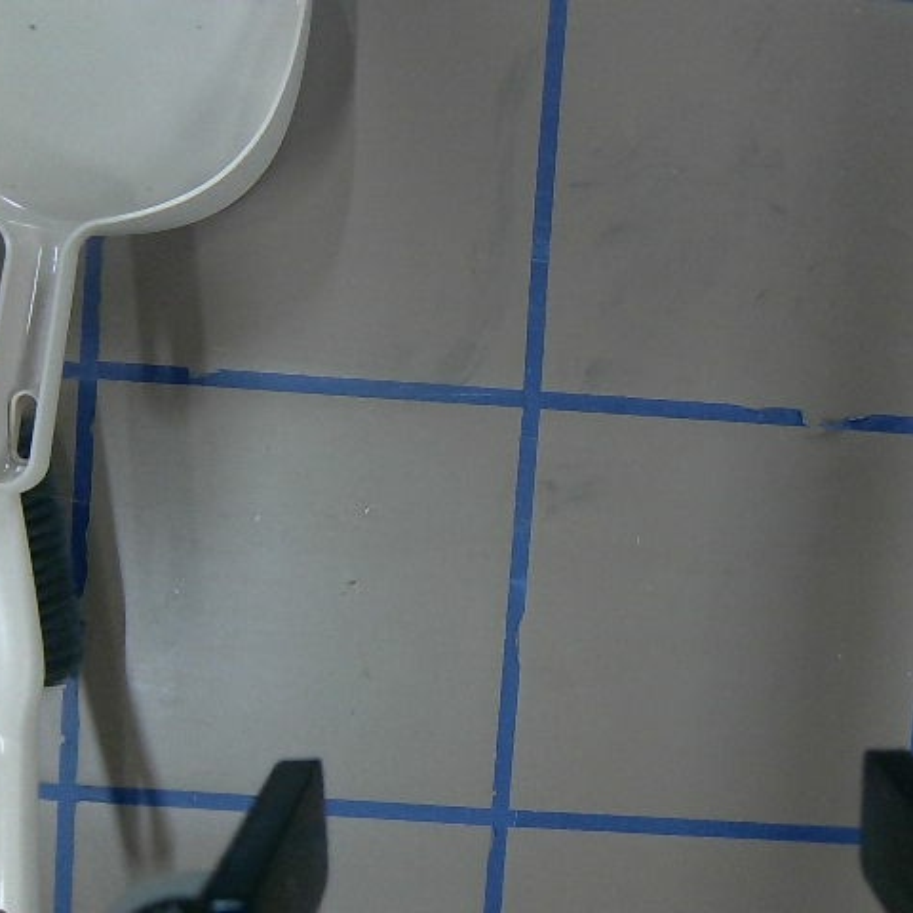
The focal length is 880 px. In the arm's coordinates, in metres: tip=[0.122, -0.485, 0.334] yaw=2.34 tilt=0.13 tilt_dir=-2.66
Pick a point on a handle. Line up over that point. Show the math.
Handle: pixel (19, 390)
Spot straight below the gripper: (531, 572)
Gap right in the picture ≈ -0.238 m
Gap up in the picture ≈ 0.098 m
Picture right, in the arm's axes = (cos(yaw), sin(yaw)) = (cos(2.34), sin(2.34)) = (-0.696, 0.718)
Picture up, in the arm's axes = (-sin(yaw), cos(yaw)) = (-0.718, -0.696)
Move = gap right * picture right + gap up * picture up = -0.238 * (-0.696, 0.718) + 0.098 * (-0.718, -0.696) = (0.095, -0.239) m
Goal = tip + move = (0.122, -0.485) + (0.095, -0.239) = (0.217, -0.724) m
Length of the move = sqrt(0.095^2 + (-0.239)^2) = 0.257 m
Lined up before moving (within 0.02 m)? 0.257 >= 0.02, so no
